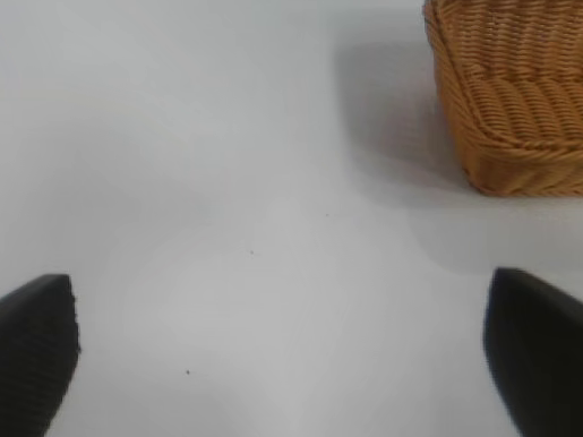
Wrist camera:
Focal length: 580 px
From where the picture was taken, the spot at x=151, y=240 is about 43.1 centimeters away.
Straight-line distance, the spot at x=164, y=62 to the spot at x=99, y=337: 28.5 centimeters.
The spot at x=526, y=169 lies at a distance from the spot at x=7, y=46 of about 48.0 centimeters.
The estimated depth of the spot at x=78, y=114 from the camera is 50.8 centimeters.
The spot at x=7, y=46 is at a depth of 55.8 centimeters.
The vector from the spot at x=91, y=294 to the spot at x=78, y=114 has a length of 18.4 centimeters.
